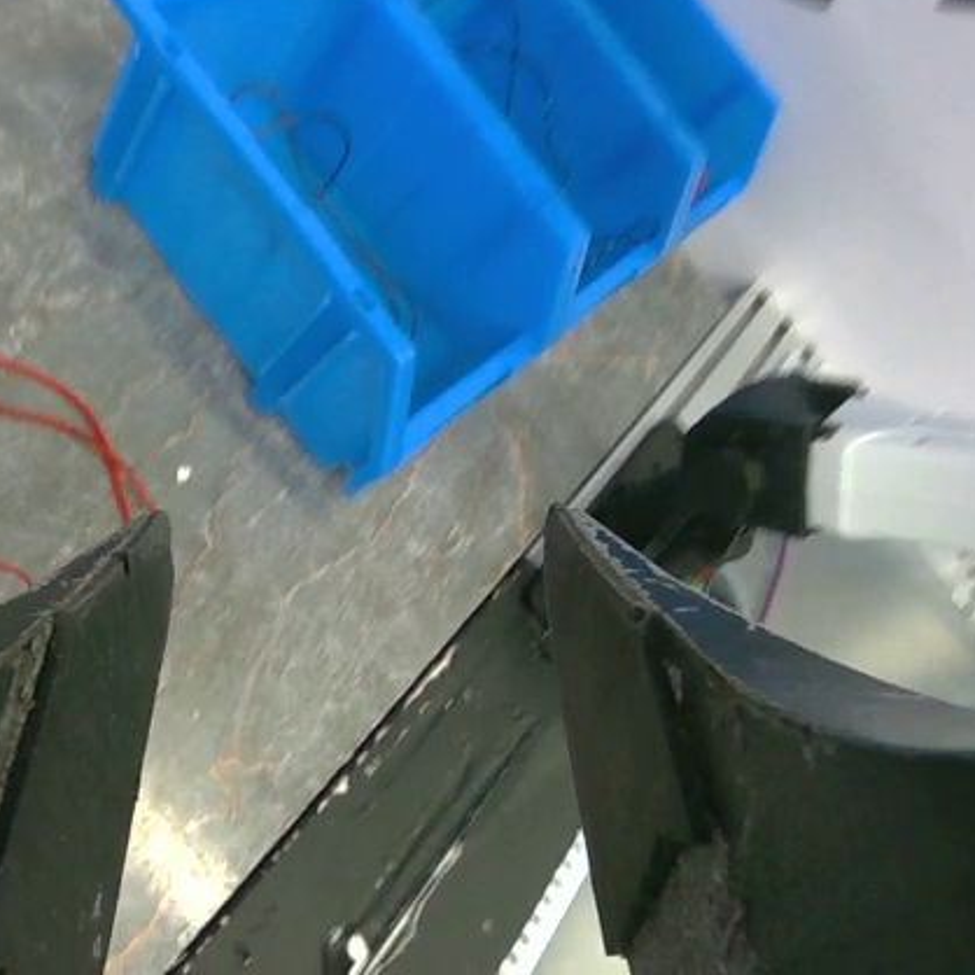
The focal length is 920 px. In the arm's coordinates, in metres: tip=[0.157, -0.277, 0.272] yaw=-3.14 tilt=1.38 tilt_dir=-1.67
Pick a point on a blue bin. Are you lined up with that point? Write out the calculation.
Blue bin: pixel (397, 148)
Where the gripper would land, going straight down: (35, 750)
Offset right in the picture ≈ 0.129 m
Offset up in the picture ≈ 0.314 m
Picture right, in the arm's axes = (cos(yaw), sin(yaw)) = (cos(-3.14), sin(-3.14)) = (-1.000, -0.002)
Picture up, in the arm's axes = (-sin(yaw), cos(yaw)) = (0.002, -1.000)
Move = offset right * picture right + offset up * picture up = 0.129 * (-1.000, -0.002) + 0.314 * (0.002, -1.000) = (-0.128, -0.314) m
Goal = tip + move = (0.157, -0.277) + (-0.128, -0.314) = (0.029, -0.591) m
Distance to move = sqrt((-0.128)^2 + (-0.314)^2) = 0.339 m
Lined up (within 0.02 m)? 0.339 >= 0.02, so no
